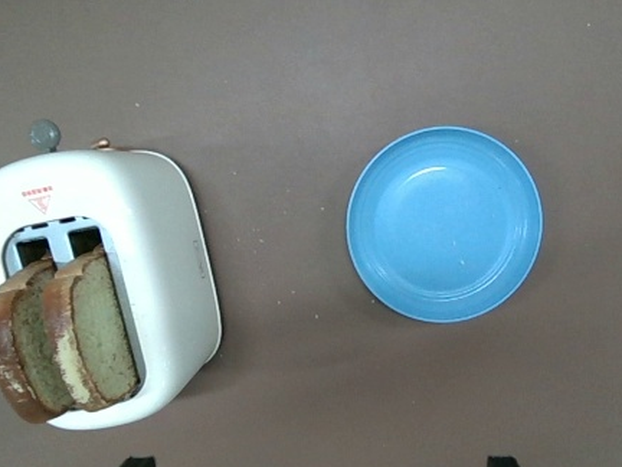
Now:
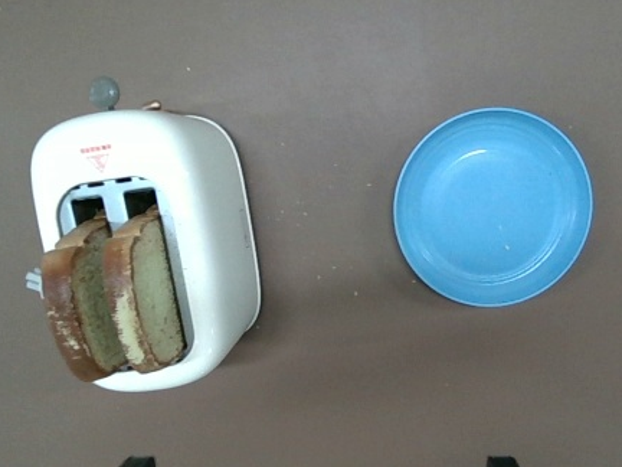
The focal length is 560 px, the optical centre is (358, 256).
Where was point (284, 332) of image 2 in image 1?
[248, 359]
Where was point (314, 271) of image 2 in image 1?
[274, 297]
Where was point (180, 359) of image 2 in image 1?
[133, 394]
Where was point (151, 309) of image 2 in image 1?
[97, 347]
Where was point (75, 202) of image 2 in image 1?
[21, 244]
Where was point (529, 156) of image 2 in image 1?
[477, 171]
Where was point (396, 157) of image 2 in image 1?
[347, 180]
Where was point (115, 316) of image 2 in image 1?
[57, 357]
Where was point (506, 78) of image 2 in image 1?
[450, 97]
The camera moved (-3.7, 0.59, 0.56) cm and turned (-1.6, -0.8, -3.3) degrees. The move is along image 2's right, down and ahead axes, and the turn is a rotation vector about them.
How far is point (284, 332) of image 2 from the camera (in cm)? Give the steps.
In image 1: (248, 359)
Lens distortion: small
Corrected for the turn = (248, 359) rotated by (1.6, 0.8, 3.3) degrees = (251, 336)
Parallax in x = 251 − 284 = -33 px
Pixels from centre = 251 − 358 = -107 px
Depth = (focal length × move right − pixels from centre × move ahead) ÷ parallax = (560 × (-3.7) − (-107) × 0.56) ÷ (-33) = (-2072 − (-59.92)) ÷ (-33) = -2012.08 ÷ (-33) = 61.0 cm
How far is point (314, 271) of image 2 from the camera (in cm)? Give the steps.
In image 1: (274, 297)
Lens distortion: small
Corrected for the turn = (274, 297) rotated by (1.6, 0.8, 3.3) degrees = (280, 277)
Parallax in x = 280 − 314 = -34 px
Pixels from centre = 280 − 358 = -78 px
Depth = (focal length × move right − pixels from centre × move ahead) ÷ parallax = (560 × (-3.7) − (-78) × 0.56) ÷ (-34) = (-2072 − (-43.68)) ÷ (-34) = -2028.32 ÷ (-34) = 59.7 cm
